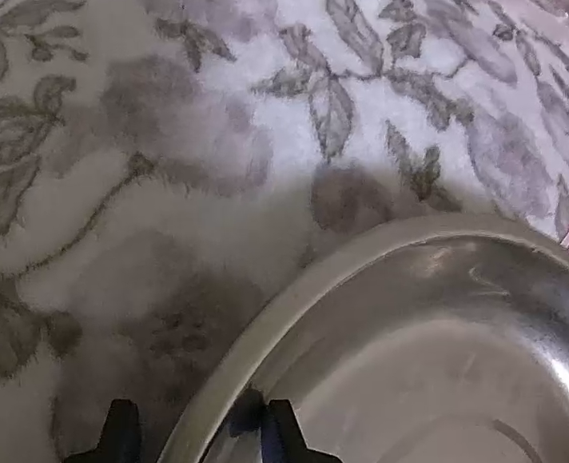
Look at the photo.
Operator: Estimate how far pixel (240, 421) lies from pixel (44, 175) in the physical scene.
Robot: ~9.4cm
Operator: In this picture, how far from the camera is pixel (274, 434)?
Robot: ~9.9cm
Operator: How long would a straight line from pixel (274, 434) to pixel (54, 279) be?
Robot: ~7.5cm
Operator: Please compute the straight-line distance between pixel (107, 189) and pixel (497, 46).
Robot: ~25.0cm
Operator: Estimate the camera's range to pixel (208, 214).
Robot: ~15.2cm
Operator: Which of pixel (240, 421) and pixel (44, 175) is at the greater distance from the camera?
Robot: Pixel (44, 175)
